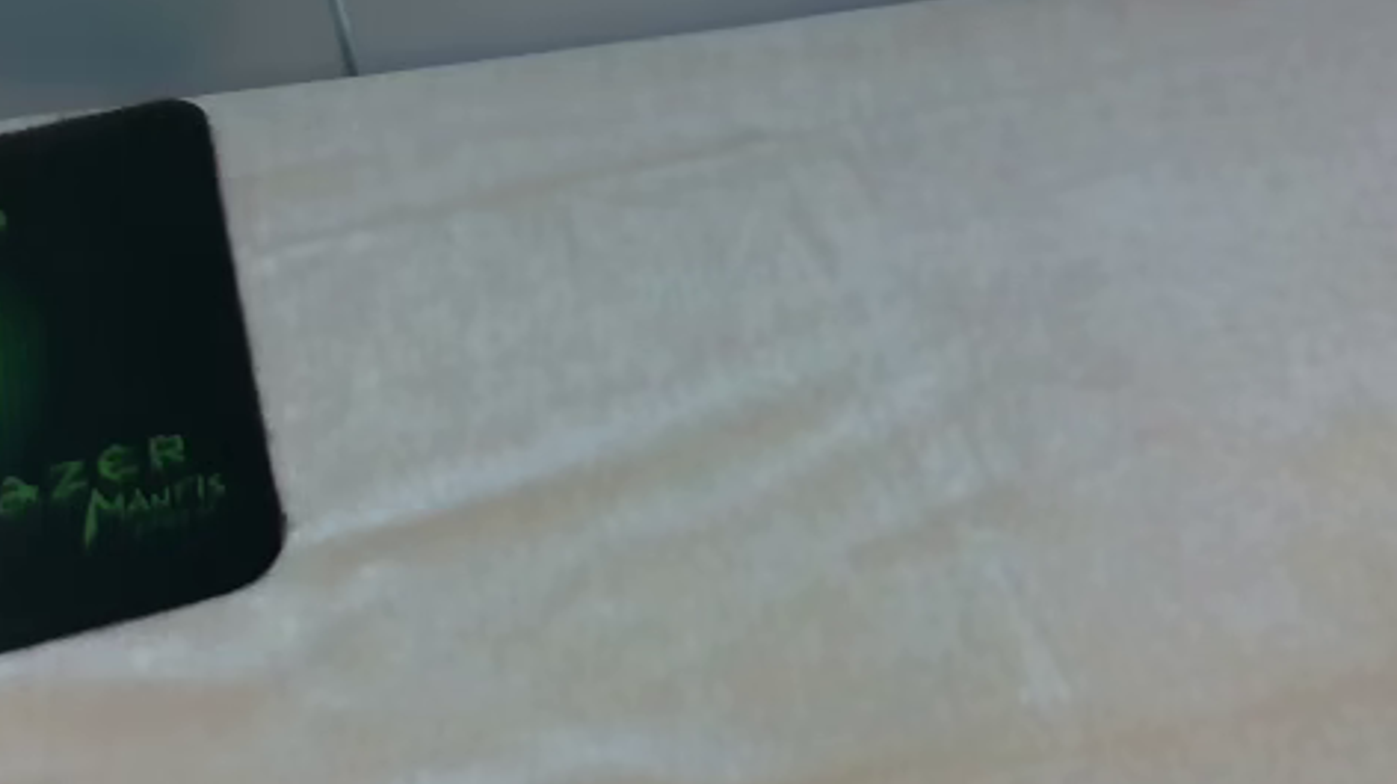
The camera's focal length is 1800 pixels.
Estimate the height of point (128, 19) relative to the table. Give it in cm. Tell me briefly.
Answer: It's 3.3 cm up.
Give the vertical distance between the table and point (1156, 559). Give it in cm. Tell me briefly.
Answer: It's 0.0 cm up.
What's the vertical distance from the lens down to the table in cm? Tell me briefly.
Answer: It's 36.6 cm up.
